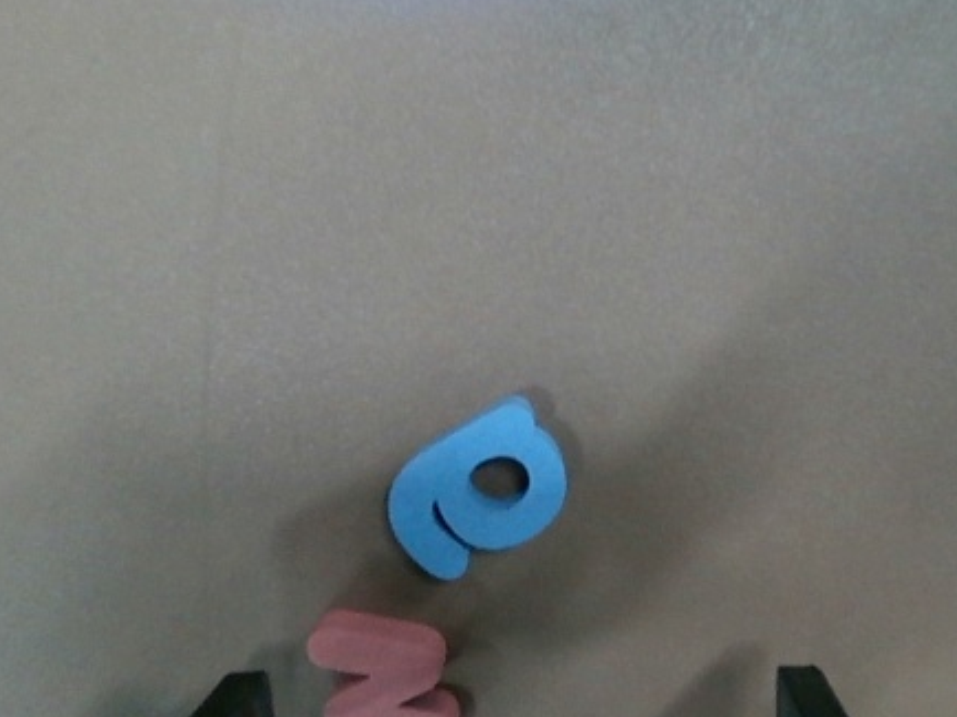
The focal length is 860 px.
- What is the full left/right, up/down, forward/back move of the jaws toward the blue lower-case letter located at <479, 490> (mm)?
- You'd move 8 mm to the left, 38 mm up and 3 mm back.
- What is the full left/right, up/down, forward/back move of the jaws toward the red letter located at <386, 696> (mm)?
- You'd move 26 mm to the left, 1 mm down and 4 mm back.
